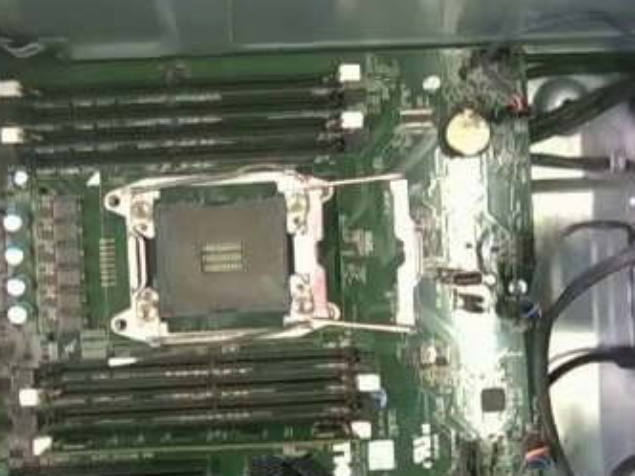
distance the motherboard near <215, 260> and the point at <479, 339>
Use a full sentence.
In the real scene, the motherboard near <215, 260> and the point at <479, 339> are separated by 12.6 cm, point to point.
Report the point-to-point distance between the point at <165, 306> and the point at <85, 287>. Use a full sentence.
distance from the point at <165, 306> to the point at <85, 287> is roughly 3.7 cm
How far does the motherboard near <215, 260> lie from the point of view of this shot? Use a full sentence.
The motherboard near <215, 260> lies at roughly 33.7 cm from the camera.
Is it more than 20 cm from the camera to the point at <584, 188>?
yes
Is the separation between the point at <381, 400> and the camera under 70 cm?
yes
